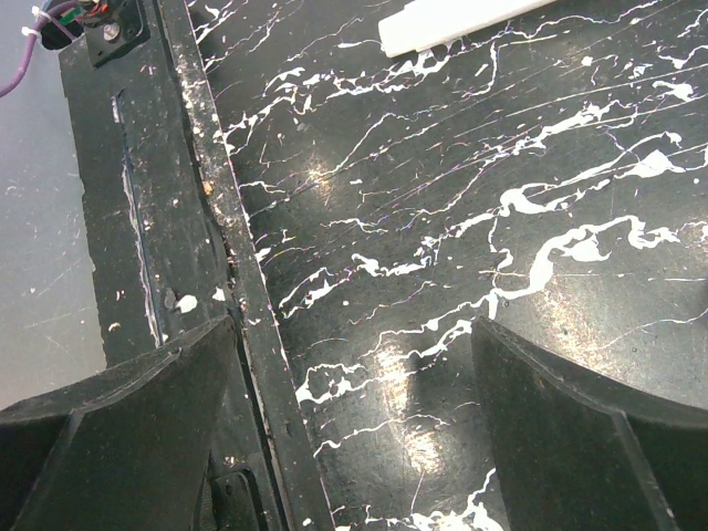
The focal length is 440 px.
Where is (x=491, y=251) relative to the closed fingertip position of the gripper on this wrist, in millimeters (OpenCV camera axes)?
(86, -31, 117)

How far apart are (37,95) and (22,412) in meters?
0.531

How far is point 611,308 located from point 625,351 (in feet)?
0.078

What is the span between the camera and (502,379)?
0.383 ft

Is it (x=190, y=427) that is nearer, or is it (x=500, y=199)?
(x=190, y=427)

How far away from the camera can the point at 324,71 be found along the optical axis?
34.0cm

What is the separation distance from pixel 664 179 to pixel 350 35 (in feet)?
0.797

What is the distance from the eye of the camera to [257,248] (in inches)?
12.77

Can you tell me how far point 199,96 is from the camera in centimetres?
38.8

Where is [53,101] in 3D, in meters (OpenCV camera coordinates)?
(-0.316, -0.177, 0.450)

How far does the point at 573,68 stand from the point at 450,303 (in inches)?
6.71

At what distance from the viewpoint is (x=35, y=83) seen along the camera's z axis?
0.468 m

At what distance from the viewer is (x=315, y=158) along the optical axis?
0.325 metres

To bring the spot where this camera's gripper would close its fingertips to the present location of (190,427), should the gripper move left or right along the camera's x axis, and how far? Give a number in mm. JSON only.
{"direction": "left", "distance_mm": 41}

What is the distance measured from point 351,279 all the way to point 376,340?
0.045m

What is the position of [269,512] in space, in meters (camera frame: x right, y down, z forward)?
(-0.055, 0.157, 0.279)

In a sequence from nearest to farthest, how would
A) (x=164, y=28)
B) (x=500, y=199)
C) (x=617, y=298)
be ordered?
(x=617, y=298), (x=500, y=199), (x=164, y=28)

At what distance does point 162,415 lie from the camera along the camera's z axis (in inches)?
3.73

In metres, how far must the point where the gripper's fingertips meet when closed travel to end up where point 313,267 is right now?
0.160

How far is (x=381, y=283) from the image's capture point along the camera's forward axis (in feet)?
0.938

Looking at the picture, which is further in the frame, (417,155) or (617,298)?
(417,155)

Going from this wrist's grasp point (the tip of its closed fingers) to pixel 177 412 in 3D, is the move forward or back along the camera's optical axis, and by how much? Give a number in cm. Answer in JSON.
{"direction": "back", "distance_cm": 4.7}

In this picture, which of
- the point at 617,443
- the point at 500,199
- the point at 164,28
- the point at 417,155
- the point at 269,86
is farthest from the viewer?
the point at 164,28

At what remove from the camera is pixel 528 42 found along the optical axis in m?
0.288

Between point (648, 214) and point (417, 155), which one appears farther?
point (417, 155)

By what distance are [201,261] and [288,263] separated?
80mm

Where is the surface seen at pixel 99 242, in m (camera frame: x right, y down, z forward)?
(-0.226, -0.024, 0.381)
